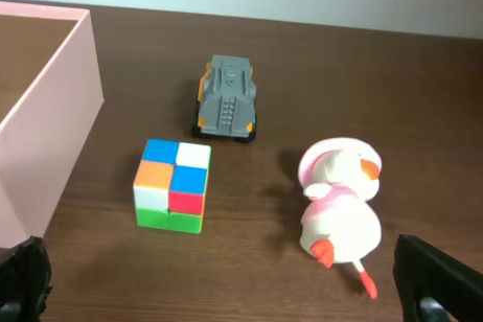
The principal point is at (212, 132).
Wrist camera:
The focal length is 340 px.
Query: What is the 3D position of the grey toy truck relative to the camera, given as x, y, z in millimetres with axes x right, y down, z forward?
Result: (12, -16, 303)
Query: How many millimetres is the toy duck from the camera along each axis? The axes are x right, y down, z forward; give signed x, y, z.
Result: (102, 27, 272)
